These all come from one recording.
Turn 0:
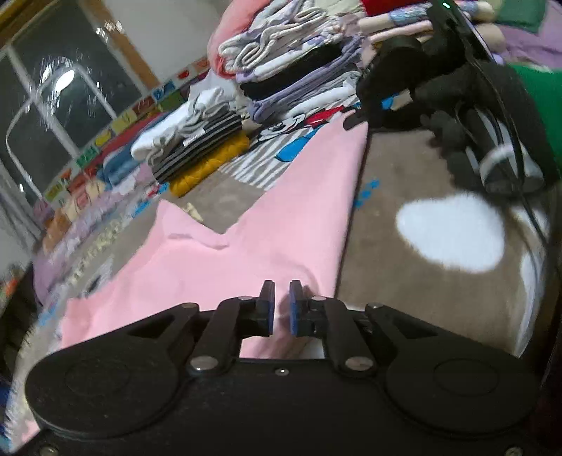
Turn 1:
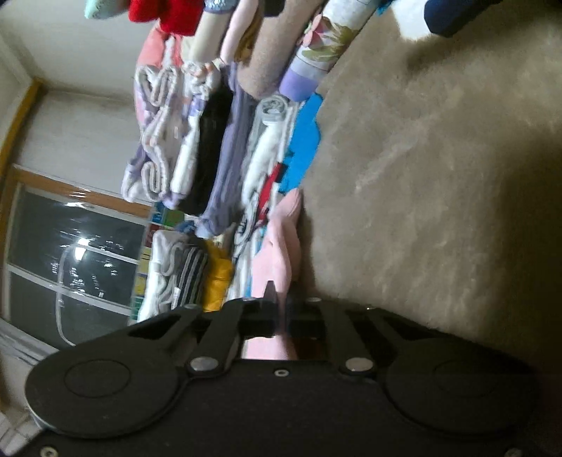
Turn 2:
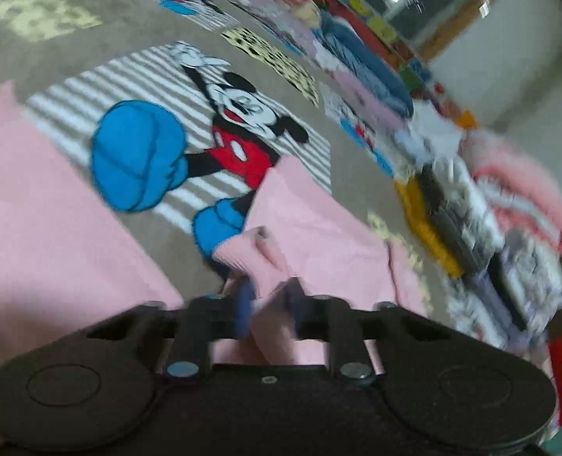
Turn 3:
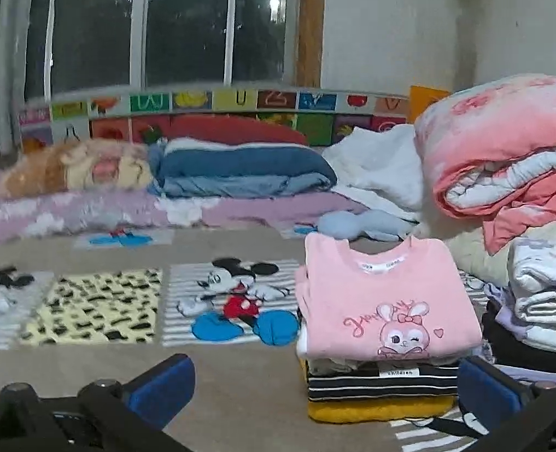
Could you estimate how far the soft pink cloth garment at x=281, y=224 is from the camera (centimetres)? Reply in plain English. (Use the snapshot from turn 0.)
The camera sees the soft pink cloth garment at x=281, y=224 at a depth of 22.4 cm.
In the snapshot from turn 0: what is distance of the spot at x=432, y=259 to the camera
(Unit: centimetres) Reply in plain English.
The spot at x=432, y=259 has a depth from the camera of 14.0 cm.
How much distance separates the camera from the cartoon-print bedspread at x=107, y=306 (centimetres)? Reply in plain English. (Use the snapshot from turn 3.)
Along the camera's viewing axis, the cartoon-print bedspread at x=107, y=306 is 72.8 cm out.
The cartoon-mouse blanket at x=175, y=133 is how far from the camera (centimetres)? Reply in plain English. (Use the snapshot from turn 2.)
The camera is separated from the cartoon-mouse blanket at x=175, y=133 by 22.3 cm.
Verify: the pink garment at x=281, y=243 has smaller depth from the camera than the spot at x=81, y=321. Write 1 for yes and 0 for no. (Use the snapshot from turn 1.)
1
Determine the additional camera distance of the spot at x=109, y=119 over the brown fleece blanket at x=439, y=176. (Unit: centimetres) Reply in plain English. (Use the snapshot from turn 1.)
Behind the brown fleece blanket at x=439, y=176, at a greater camera distance, sits the spot at x=109, y=119, by 144.7 cm.
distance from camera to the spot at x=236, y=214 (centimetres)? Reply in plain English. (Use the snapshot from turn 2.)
In camera coordinates, the spot at x=236, y=214 has a depth of 21.5 cm.
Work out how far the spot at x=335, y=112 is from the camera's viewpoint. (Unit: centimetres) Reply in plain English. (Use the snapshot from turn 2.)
The camera depth at the spot at x=335, y=112 is 64.2 cm.
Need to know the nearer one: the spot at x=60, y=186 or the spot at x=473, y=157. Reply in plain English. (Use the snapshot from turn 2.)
Between the spot at x=60, y=186 and the spot at x=473, y=157, the one closer to the camera is the spot at x=60, y=186.
